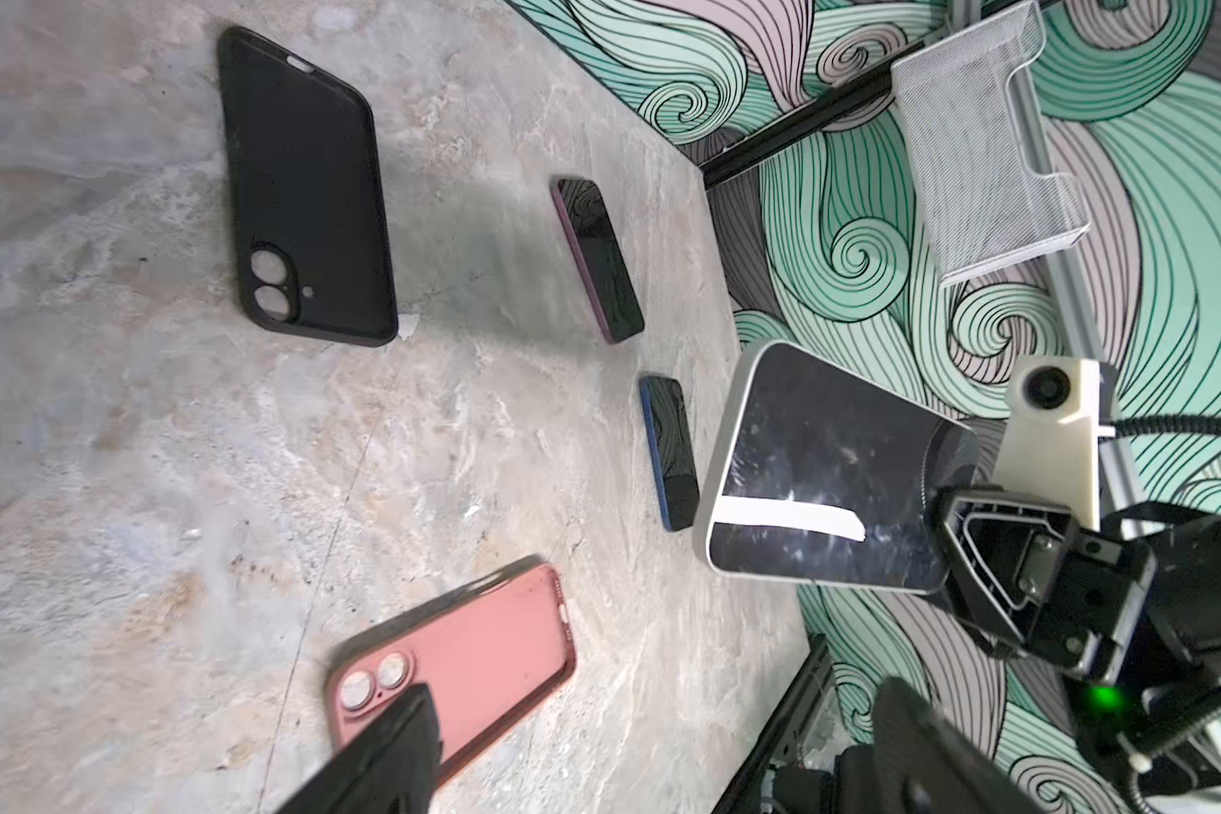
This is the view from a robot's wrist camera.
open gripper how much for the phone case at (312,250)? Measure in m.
0.080m.
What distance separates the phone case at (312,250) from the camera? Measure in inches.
10.5in.
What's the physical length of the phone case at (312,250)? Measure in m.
0.152m.
